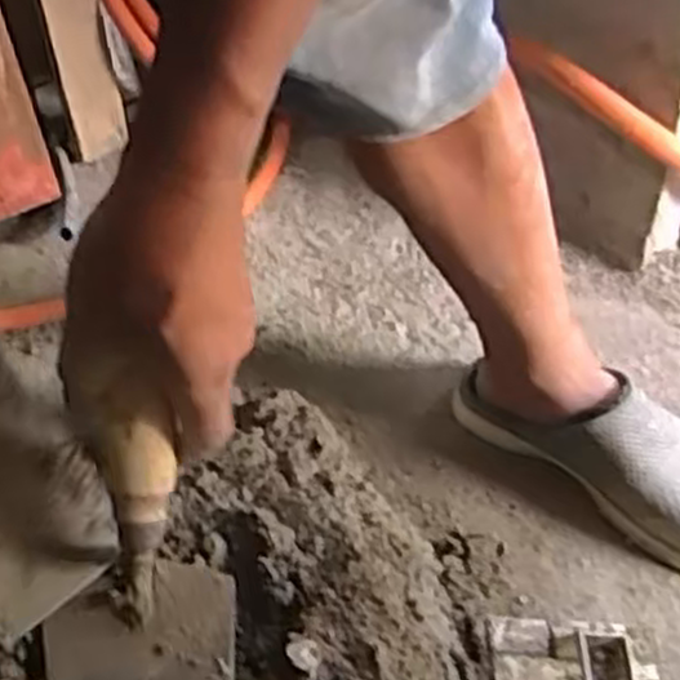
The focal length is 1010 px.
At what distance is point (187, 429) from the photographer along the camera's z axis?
43.3 cm

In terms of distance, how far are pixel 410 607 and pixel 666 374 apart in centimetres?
34.5

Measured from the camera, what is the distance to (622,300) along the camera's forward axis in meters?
0.92

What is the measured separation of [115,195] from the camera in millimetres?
396

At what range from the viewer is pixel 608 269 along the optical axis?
3.088ft

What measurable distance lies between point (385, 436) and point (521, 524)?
0.428ft

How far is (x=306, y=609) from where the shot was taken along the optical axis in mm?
599

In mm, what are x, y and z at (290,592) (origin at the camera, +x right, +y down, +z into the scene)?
(-31, 157, 608)

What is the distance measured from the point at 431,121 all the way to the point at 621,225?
0.36m

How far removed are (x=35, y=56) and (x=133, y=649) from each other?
0.80m

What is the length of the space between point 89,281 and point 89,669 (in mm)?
199

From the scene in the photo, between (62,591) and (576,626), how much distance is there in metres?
0.38

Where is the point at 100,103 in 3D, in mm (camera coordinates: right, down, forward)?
(-254, -242, 1086)

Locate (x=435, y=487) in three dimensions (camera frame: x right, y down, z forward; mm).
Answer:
(72, 115, 774)

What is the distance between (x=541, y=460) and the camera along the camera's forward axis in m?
0.78

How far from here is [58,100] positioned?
3.608ft

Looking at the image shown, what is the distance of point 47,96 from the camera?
3.607ft

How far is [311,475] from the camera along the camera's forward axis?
69.3 cm
